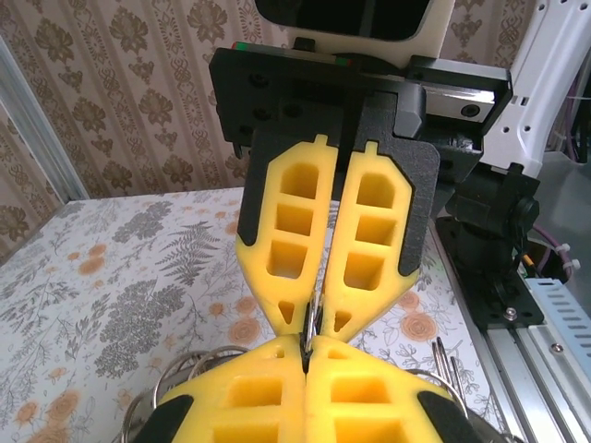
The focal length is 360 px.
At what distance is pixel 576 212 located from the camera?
21.00 inches

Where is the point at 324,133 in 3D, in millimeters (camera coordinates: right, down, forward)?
(8, -28, 113)

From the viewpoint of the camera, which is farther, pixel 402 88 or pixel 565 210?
pixel 565 210

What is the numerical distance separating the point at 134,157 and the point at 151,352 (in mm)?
479

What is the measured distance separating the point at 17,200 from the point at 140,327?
1.469 ft

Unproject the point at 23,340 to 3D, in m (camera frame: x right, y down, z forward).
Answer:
(-0.357, 0.153, 0.462)

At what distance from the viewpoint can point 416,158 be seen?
0.11 m

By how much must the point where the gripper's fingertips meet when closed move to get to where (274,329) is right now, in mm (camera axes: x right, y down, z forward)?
(-9, -3, 10)

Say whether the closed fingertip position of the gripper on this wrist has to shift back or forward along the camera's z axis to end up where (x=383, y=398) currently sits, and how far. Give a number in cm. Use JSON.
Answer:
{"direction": "back", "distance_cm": 2.5}

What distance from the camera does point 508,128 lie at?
363 millimetres

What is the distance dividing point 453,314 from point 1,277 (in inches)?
26.81

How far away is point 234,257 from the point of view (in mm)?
546

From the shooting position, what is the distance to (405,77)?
0.12m

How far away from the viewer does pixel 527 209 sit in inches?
14.23

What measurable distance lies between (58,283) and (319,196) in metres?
0.58

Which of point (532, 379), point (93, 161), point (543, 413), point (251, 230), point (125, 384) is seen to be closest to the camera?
point (251, 230)

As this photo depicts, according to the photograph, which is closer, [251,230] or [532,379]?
[251,230]

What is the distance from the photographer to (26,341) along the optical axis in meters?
0.46

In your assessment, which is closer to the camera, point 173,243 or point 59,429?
point 59,429

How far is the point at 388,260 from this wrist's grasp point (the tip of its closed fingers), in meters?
0.04

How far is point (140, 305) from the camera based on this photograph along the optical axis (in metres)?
0.49

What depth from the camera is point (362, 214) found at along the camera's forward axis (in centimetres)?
10.6

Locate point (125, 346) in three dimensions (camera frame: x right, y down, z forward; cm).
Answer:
(-21.1, 15.1, 43.4)

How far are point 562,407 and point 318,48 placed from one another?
377 mm

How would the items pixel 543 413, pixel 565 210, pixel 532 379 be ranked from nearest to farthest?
pixel 543 413 → pixel 532 379 → pixel 565 210

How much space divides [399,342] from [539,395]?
133 mm

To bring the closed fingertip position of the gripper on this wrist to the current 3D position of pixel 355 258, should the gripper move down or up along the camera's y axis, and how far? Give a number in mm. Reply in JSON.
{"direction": "up", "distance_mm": 23}
